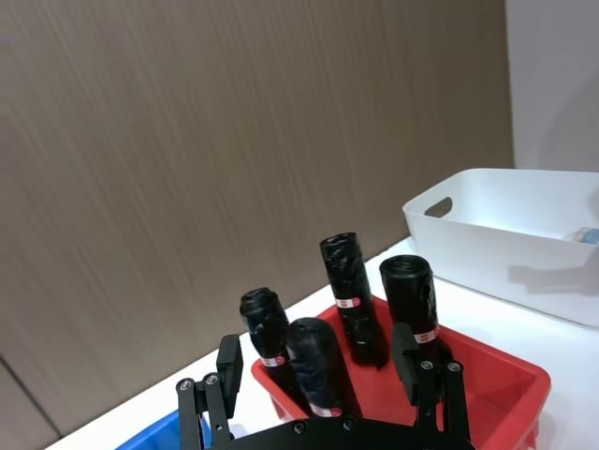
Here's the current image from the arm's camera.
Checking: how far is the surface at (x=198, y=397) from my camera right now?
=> Looks like 15.6 cm.
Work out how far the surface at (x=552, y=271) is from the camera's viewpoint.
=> 41.5 cm.
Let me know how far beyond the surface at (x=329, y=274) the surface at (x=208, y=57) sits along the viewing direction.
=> 7.0 cm more distance.
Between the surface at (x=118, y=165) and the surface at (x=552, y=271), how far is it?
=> About 53.8 cm.
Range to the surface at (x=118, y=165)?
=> I'd estimate 46.9 cm.
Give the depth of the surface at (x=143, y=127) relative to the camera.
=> Roughly 47.5 cm.
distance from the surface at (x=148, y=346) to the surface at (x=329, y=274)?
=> 30.0 cm or so.
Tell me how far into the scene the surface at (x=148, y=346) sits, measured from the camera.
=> 53.1 cm from the camera.
